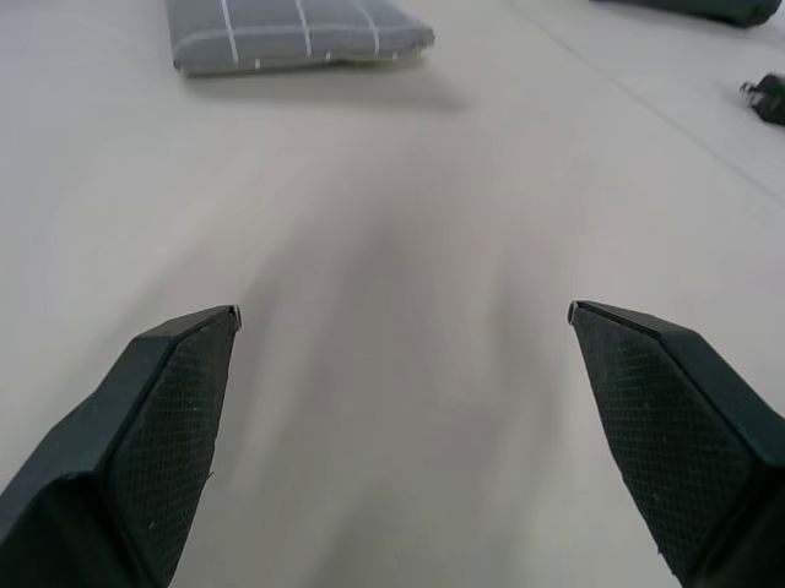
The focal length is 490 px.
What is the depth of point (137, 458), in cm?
6.0
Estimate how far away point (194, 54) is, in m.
0.220
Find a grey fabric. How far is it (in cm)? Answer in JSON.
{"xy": [218, 36], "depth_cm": 22.1}
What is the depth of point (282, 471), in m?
0.121
